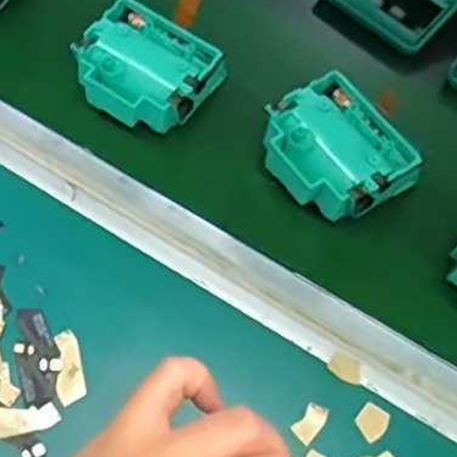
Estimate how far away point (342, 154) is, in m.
0.424
